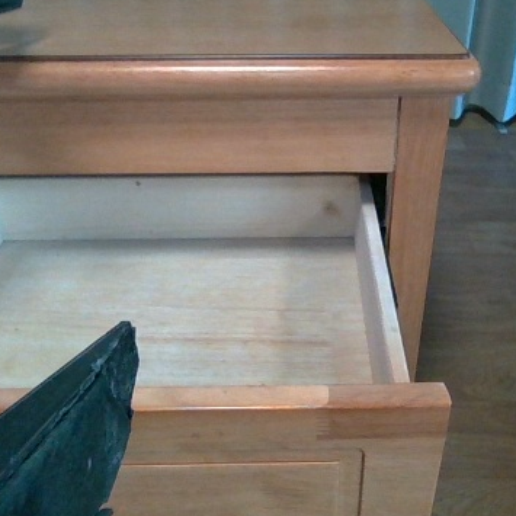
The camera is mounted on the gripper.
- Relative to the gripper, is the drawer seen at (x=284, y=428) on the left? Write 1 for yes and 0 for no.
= 1
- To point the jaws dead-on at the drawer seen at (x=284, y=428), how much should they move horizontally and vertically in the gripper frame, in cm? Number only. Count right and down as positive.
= -2.3, 14.9
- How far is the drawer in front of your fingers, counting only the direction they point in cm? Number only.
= 10.1
